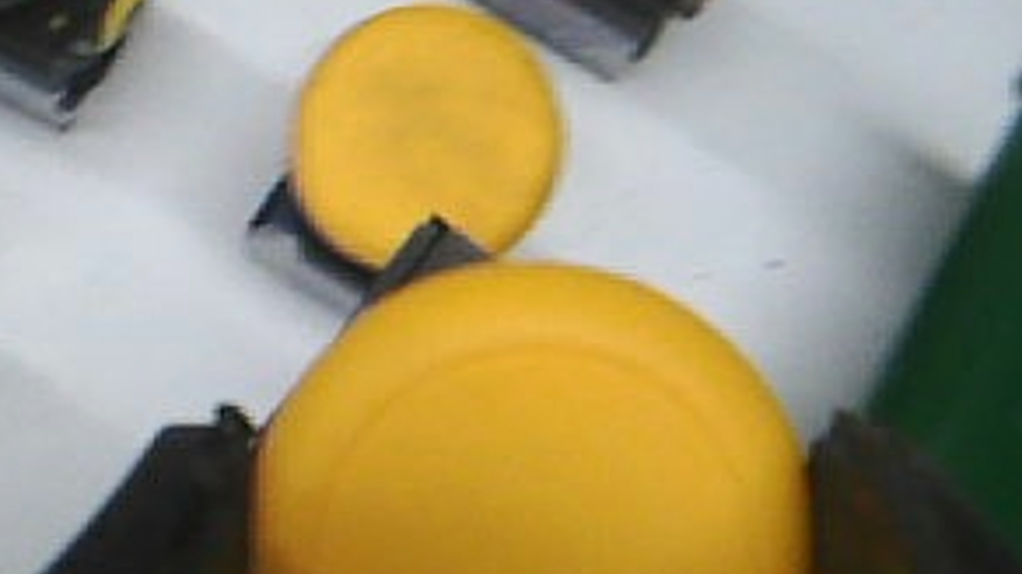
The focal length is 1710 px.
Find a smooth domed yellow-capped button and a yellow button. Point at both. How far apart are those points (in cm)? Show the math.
Smooth domed yellow-capped button: pixel (428, 117), depth ≈ 23.5 cm
Yellow button: pixel (537, 544), depth ≈ 11.6 cm
Difference in the image plane ≈ 3.4 cm
Depth difference = 23.5 - 11.6 = 11.9 cm
Total distance = sqrt(difference in the image plane^2 + depth difference^2) = sqrt(3.4^2 + 11.9^2) = 12.4 cm
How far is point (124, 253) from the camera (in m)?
0.30
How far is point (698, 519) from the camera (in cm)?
11.7
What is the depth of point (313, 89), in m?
0.23
